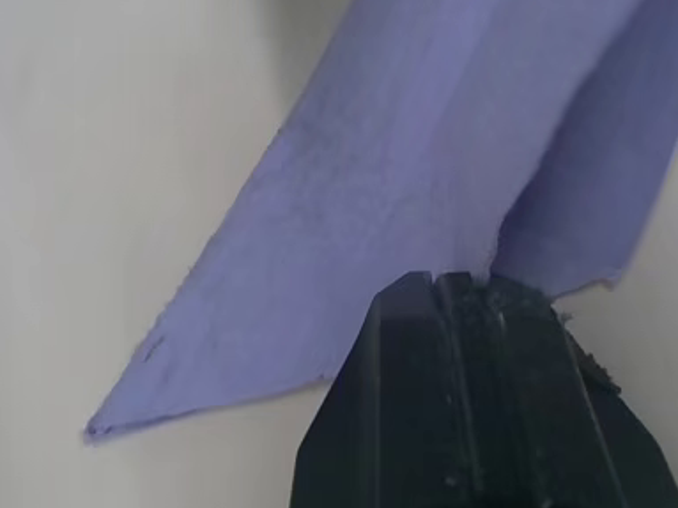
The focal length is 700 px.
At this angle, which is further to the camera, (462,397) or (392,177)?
(392,177)

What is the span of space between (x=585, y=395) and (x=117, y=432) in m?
0.11

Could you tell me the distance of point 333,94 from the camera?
0.481 ft

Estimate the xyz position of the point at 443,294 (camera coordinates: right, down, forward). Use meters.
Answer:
(0.012, 0.005, 0.077)

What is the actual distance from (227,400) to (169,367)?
0.064ft

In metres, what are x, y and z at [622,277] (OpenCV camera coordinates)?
(0.041, 0.003, 0.097)

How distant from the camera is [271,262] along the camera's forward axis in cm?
13.6

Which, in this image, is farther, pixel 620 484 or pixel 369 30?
pixel 369 30

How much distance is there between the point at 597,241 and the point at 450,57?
5.2cm

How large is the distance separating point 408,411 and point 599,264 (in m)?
0.05

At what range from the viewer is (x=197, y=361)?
0.14 metres

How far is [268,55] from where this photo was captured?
181 mm

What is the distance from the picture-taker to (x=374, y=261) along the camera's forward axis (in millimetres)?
122

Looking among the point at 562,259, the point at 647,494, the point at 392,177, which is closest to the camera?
the point at 647,494

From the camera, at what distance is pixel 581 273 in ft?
0.32

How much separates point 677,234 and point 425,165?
0.149 ft

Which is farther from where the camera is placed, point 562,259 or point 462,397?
point 562,259

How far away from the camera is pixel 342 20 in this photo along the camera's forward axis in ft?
0.53

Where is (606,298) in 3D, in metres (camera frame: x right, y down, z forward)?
(0.038, 0.006, 0.097)

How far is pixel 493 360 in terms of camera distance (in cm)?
6.6

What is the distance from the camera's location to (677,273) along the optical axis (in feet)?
0.31

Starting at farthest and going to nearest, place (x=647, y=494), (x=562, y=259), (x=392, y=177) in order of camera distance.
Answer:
(x=392, y=177), (x=562, y=259), (x=647, y=494)

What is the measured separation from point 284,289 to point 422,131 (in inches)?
1.54
